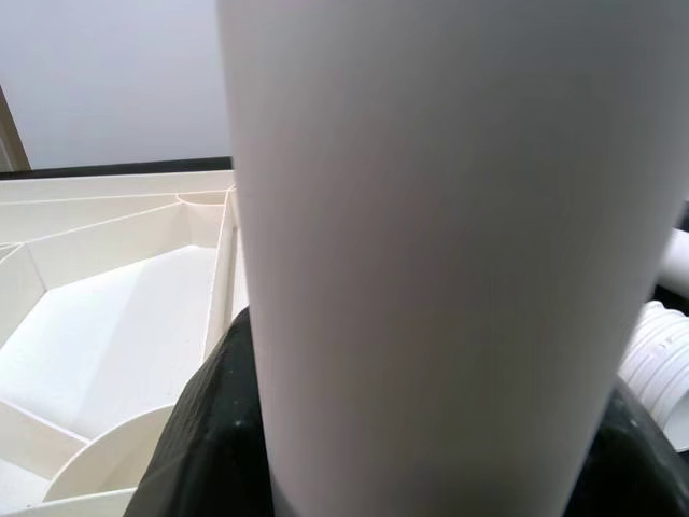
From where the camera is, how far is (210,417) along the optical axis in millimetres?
58

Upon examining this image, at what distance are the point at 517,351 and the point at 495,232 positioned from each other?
16mm

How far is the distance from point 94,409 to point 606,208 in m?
0.24

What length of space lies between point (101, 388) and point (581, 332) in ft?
0.80

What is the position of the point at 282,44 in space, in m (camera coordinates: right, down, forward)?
(-0.006, -0.021, 0.045)

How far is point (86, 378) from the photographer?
23.4cm

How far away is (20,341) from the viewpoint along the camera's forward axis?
257 mm

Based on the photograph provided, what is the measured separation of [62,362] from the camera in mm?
244

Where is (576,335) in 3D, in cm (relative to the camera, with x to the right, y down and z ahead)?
(2.8, 1.0, 5.3)

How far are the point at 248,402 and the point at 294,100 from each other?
40 mm

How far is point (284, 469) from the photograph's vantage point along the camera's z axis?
2.40 inches

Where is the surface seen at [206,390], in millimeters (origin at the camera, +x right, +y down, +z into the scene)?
(-20, 19, 61)

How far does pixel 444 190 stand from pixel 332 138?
0.01m

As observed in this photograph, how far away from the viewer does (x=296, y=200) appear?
0.166ft

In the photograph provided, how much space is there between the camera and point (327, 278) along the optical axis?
0.05m

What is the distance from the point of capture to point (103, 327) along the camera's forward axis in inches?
10.50

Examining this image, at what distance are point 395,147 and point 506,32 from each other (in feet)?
0.04

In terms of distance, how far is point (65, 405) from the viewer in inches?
8.58
